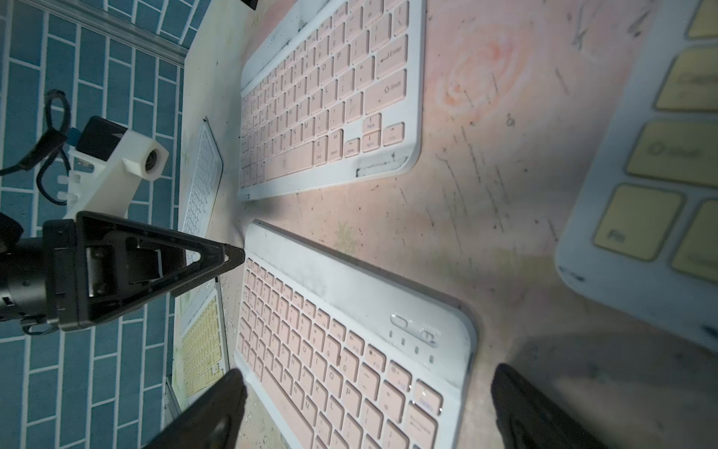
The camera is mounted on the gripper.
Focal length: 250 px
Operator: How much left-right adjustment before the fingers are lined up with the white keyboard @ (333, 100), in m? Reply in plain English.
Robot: For the fingers to line up with the white keyboard @ (333, 100), the hand should shift 0.022 m left.
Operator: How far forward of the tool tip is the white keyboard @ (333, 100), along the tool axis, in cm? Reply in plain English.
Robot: The forward distance from the fingertips along the tool axis to the white keyboard @ (333, 100) is 13.4 cm.
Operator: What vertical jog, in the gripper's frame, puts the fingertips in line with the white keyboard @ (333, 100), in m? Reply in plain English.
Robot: The up/down move of the end effector in its own frame that lines it up with the white keyboard @ (333, 100) is 0.086 m up.
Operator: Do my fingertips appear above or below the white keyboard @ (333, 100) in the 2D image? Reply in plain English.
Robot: In the 2D image, the fingertips are below the white keyboard @ (333, 100).
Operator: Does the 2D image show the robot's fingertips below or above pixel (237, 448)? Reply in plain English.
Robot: In the 2D image, the robot's fingertips are above pixel (237, 448).
